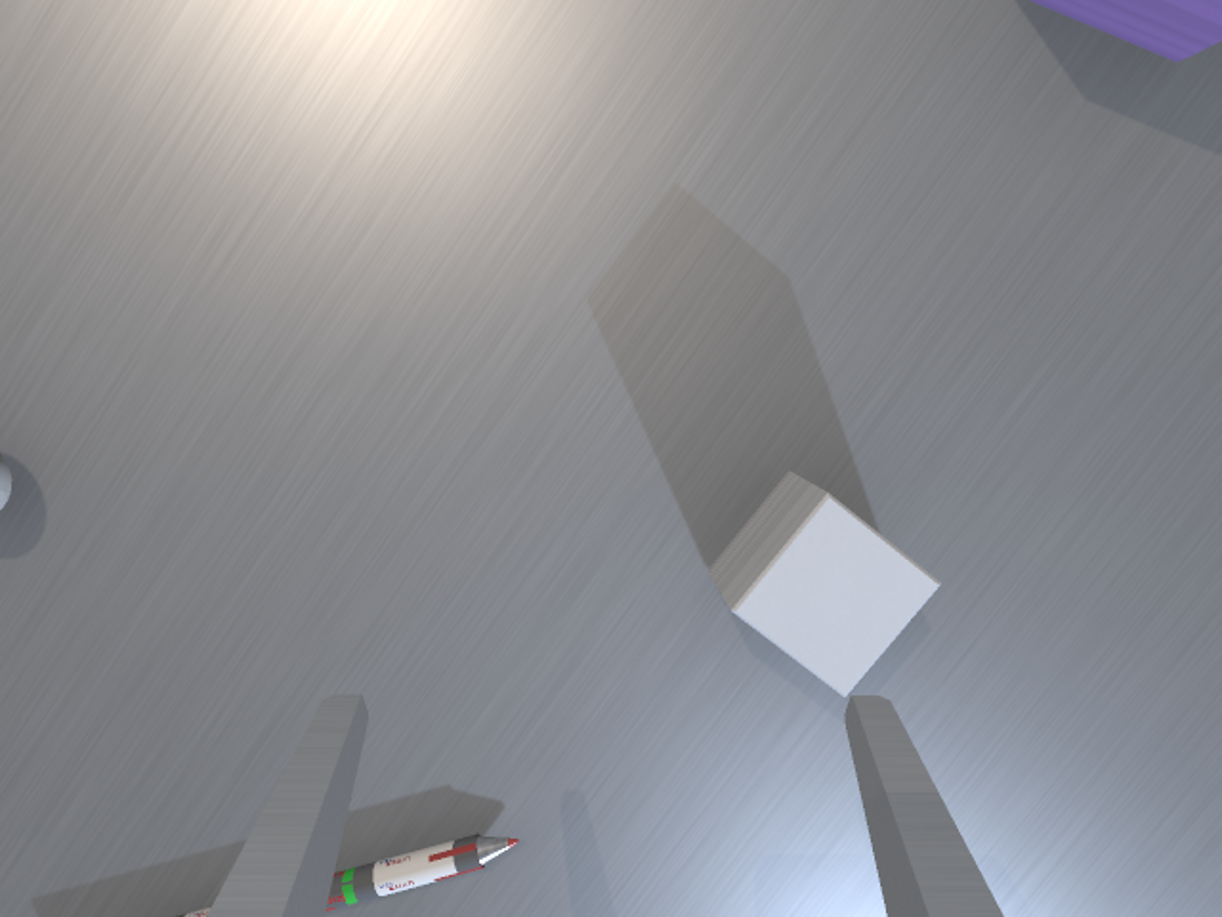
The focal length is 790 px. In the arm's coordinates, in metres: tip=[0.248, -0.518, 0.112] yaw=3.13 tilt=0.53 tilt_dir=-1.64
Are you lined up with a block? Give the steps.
Block: pixel (820, 583)
Spot straight below the gripper: (594, 541)
Gap right in the picture ≈ 0.048 m
Gap up in the picture ≈ -0.001 m
Picture right, in the arm's axes = (cos(yaw), sin(yaw)) = (cos(3.13), sin(3.13)) = (-1.000, 0.012)
Picture up, in the arm's axes = (-sin(yaw), cos(yaw)) = (-0.012, -1.000)
Move = gap right · picture right + gap up · picture up = 0.048 · (-1.000, 0.012) + (-0.001) · (-0.012, -1.000) = (-0.048, 0.002) m
Goal = tip + move = (0.248, -0.518) + (-0.048, 0.002) = (0.200, -0.516) m
Distance to move = √((-0.048)² + 0.002²) = 0.048 m
Lined up (within 0.02 m)? 0.048 ≥ 0.02, so no
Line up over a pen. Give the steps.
Pen: pixel (409, 870)
Spot straight below the gripper: (594, 541)
Gap right in the picture ≈ -0.048 m
Gap up in the picture ≈ -0.086 m
Picture right, in the arm's axes = (cos(yaw), sin(yaw)) = (cos(3.13), sin(3.13)) = (-1.000, 0.012)
Picture up, in the arm's axes = (-sin(yaw), cos(yaw)) = (-0.012, -1.000)
Move = gap right · picture right + gap up · picture up = -0.048 · (-1.000, 0.012) + (-0.086) · (-0.012, -1.000) = (0.049, 0.085) m
Goal = tip + move = (0.248, -0.518) + (0.049, 0.085) = (0.297, -0.433) m
Distance to move = √(0.049² + 0.085²) = 0.098 m
Already lined up (within 0.02 m)? 0.098 ≥ 0.02, so no
